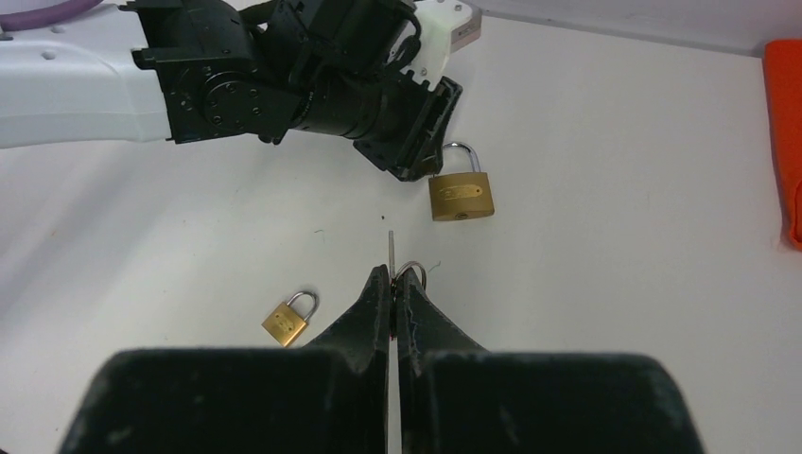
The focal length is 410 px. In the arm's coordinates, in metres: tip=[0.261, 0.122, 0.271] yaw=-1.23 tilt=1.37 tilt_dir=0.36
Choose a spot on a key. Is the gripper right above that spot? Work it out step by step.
Key: at (391, 248)
Going straight down, the gripper lands at: (426, 376)
Error right in the image ≈ -0.034 m
Error up in the image ≈ 0.132 m
Image right, in the arm's axes = (cos(yaw), sin(yaw)) = (cos(-1.23), sin(-1.23)) = (0.334, -0.942)
Image up, in the arm's axes = (-sin(yaw), cos(yaw)) = (0.942, 0.334)
Move = error right * image right + error up * image up = -0.034 * (0.334, -0.942) + 0.132 * (0.942, 0.334) = (0.113, 0.076) m
Target = tip + move = (0.261, 0.122) + (0.113, 0.076) = (0.374, 0.198) m
Distance to move = sqrt(0.113^2 + 0.076^2) = 0.136 m
Lined up (within 0.02 m)? 0.136 >= 0.02, so no
